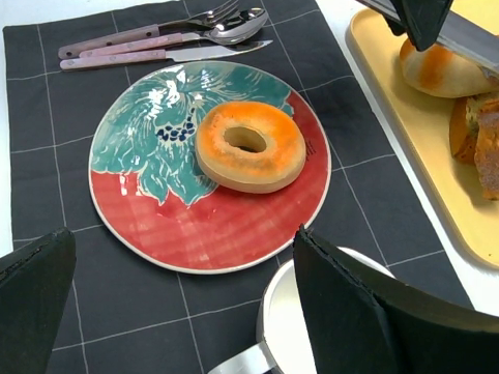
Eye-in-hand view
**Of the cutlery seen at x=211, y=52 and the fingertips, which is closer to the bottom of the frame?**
The fingertips.

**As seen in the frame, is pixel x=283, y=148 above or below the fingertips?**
Above.

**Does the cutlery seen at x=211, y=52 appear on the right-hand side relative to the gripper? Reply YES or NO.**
YES.

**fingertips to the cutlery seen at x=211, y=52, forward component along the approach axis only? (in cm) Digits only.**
32.1

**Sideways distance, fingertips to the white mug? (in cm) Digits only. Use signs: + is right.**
+3.9

